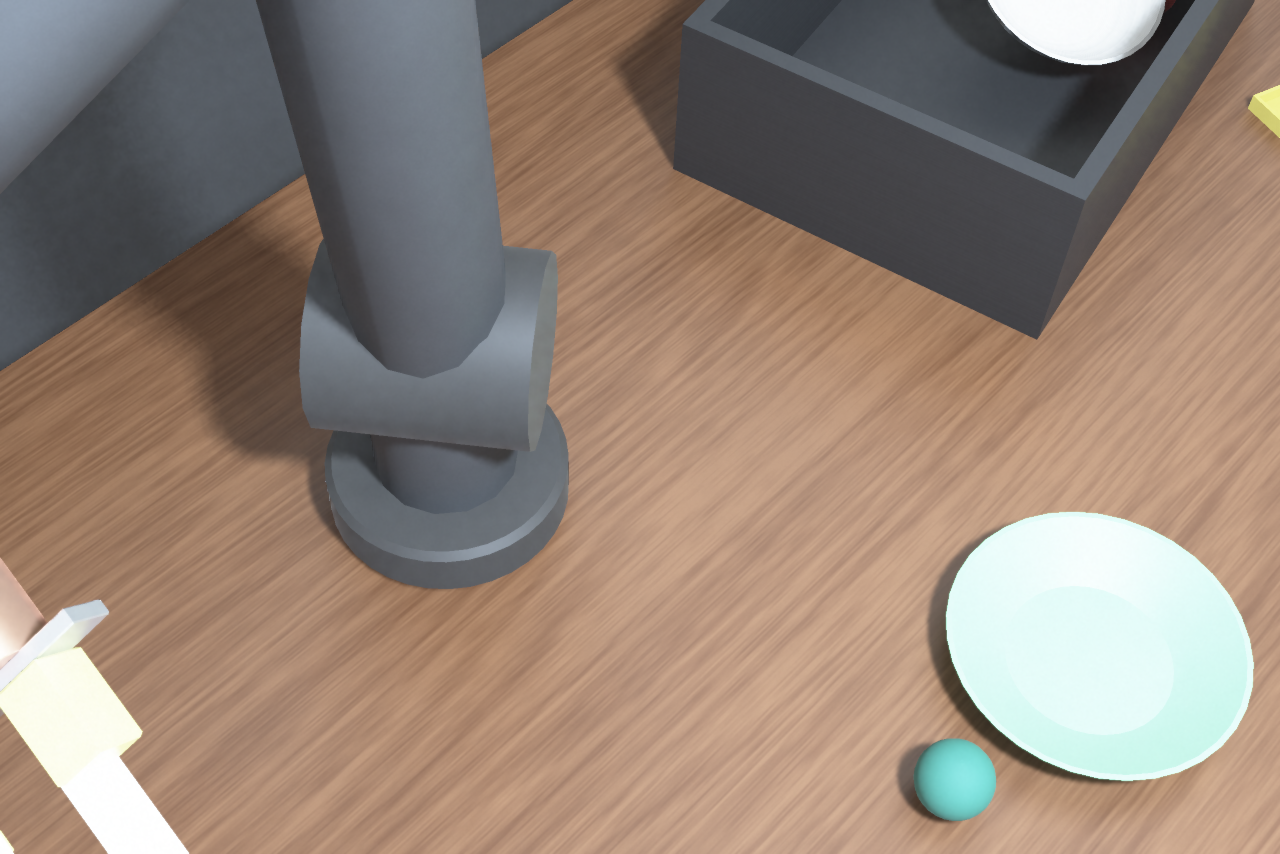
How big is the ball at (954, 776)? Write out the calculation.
True size ≈ 3.9 cm
Endpoints: (954, 738), (954, 820)
Size in pixels = 820 − 738 = 82 px
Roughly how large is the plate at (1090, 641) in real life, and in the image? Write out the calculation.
True size ≈ 15.7 cm
Endpoints: (957, 574), (1241, 717)
Size in pixels = √((1241 − 957)² + (717 − 574)²) = 318 px
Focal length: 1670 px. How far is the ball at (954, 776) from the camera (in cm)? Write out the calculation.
Distance = focal length × true size ÷ size in pixels = 1670 × 3.9 ÷ 82 = 79.4 cm
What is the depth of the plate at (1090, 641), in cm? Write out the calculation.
Distance = focal length × true size ÷ size in pixels = 1670 × 15.7 ÷ 318 = 82.4 cm
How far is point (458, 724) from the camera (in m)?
0.850
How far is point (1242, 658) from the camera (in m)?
0.861
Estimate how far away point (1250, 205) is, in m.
1.089
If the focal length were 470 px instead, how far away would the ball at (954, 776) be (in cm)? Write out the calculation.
Distance = focal length × true size ÷ size in pixels = 470 × 3.9 ÷ 82 = 22.4 cm
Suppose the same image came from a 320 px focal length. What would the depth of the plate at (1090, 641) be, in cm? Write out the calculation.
Distance = focal length × true size ÷ size in pixels = 320 × 15.7 ÷ 318 = 15.8 cm
